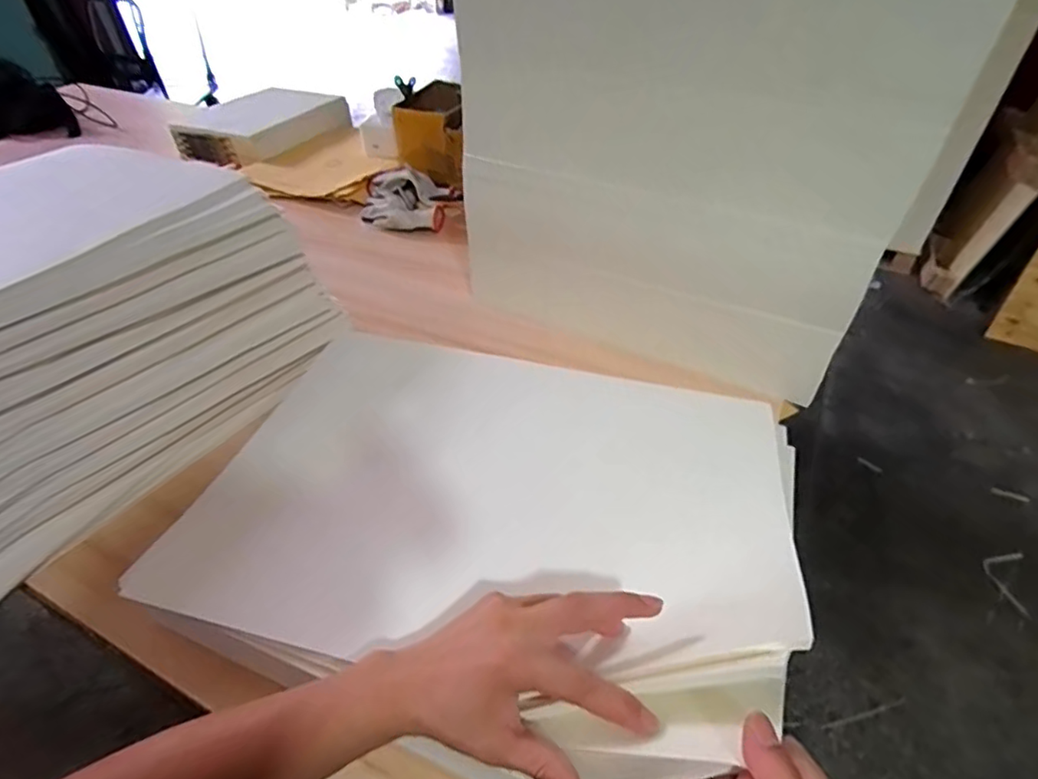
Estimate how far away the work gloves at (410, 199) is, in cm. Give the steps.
Edges: (366, 198), (461, 197)
Real size: about 20.0 cm
Size in pixels = sqrt((461 - 366)^2 + (198 - 197)^2) = 95 px
Focal length: about 560 px
Distance = focal length * real size / size in pixels = 560 * 20.0 / 95 = 117.9 cm
